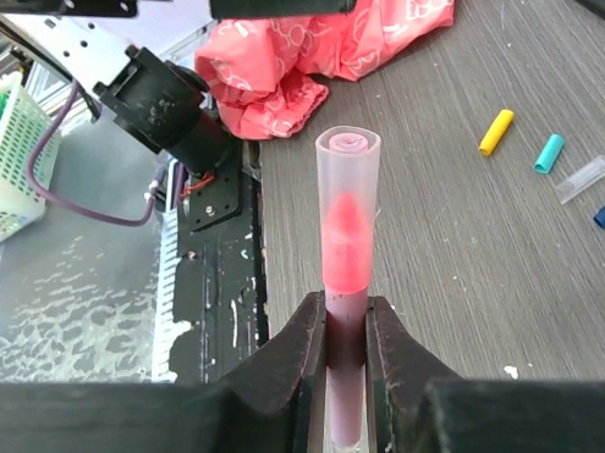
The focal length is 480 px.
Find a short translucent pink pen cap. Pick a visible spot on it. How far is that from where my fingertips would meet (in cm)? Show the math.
Where the fingertips would meet: pixel (346, 304), depth ≈ 14.9 cm
Short translucent pink pen cap: pixel (348, 150), depth ≈ 9.6 cm
Forward = object depth - fingertip depth = 9.6 - 14.9 = -5.3 cm
Right of the fingertips ≈ 0.1 cm
Down from the fingertips ≈ -3.7 cm
Total distance = √(forward² + right² + down²) = √((-5.3)² + 0.1² + (-3.7)²) = 6.5 cm
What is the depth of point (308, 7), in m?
0.16
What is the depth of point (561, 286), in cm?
33.0
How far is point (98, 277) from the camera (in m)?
0.58
